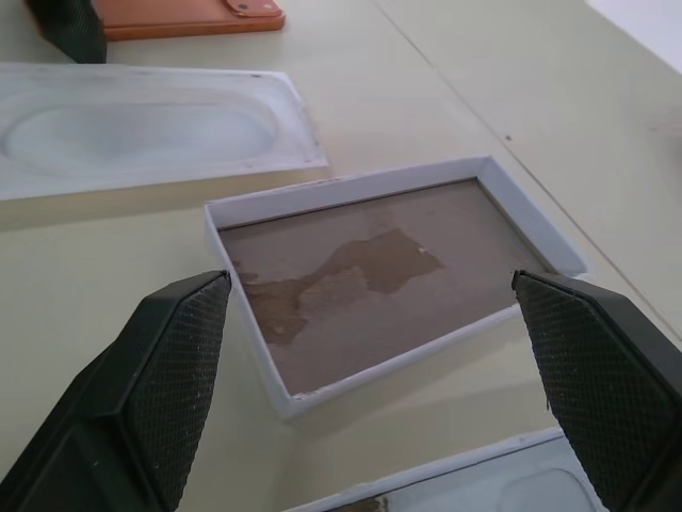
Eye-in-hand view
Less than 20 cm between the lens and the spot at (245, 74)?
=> Nope
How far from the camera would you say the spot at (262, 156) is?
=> I'd estimate 22.7 cm.
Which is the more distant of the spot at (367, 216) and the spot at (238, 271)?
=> the spot at (367, 216)
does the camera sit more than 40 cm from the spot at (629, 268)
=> Nope
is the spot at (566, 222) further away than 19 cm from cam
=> Yep
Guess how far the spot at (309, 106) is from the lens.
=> Somewhere near 26.8 cm.
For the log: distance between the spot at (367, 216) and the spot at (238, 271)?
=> Estimated: 7.8 cm.
